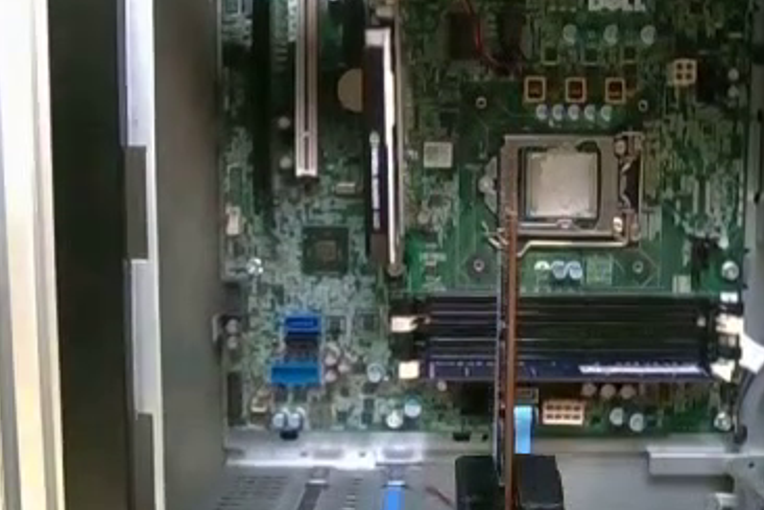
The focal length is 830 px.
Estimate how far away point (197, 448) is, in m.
0.35
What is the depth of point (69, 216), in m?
0.23
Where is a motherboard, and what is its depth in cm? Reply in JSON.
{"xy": [575, 76], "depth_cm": 38.0}
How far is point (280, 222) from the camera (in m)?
0.39
